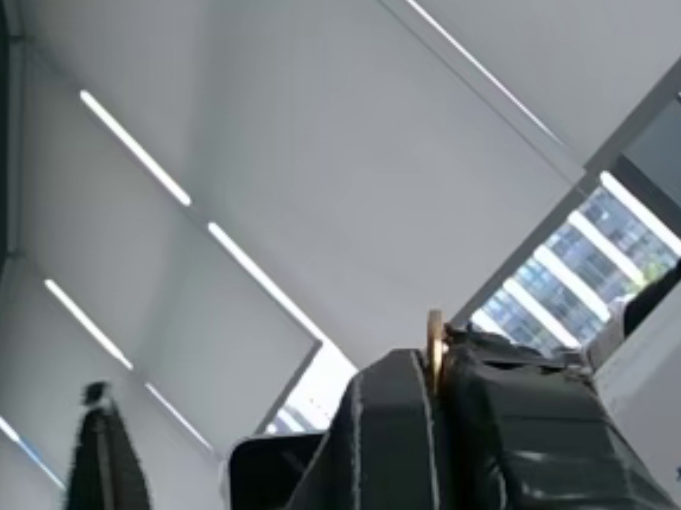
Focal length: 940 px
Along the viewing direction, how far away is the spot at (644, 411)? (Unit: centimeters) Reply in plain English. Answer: The spot at (644, 411) lies at roughly 42 centimeters from the camera.
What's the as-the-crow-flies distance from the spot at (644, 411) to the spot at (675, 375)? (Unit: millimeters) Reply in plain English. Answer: The vector from the spot at (644, 411) to the spot at (675, 375) has a length of 22 millimeters.
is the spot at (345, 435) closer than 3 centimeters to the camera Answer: no
